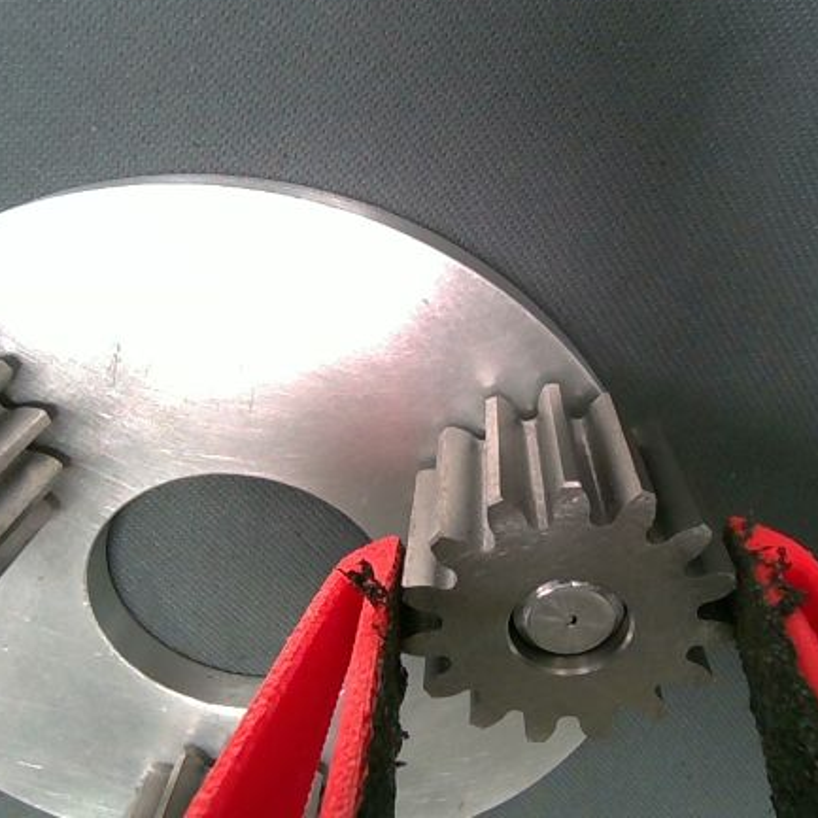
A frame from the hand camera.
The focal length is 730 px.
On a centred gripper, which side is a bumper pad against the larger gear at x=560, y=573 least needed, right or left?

Left

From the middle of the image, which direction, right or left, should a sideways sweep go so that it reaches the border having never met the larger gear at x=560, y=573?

Left

